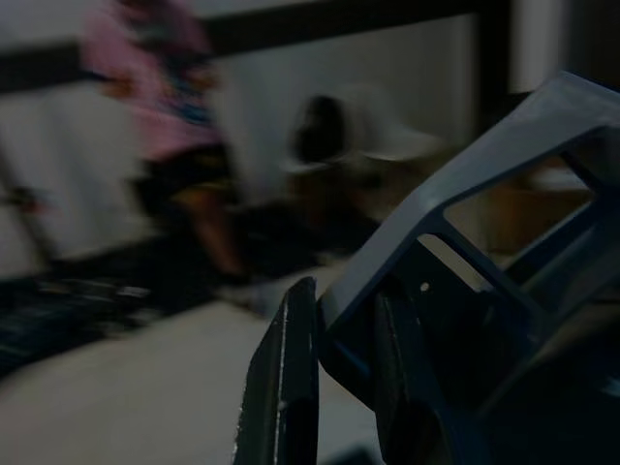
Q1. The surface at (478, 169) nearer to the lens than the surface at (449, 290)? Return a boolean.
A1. True

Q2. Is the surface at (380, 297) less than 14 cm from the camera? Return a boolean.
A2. True

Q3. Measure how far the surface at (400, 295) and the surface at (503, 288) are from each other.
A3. Roughly 3.0 cm

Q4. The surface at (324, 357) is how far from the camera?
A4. Roughly 9.7 cm

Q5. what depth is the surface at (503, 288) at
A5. Roughly 10.0 cm

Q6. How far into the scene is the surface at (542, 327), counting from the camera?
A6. Roughly 10.0 cm

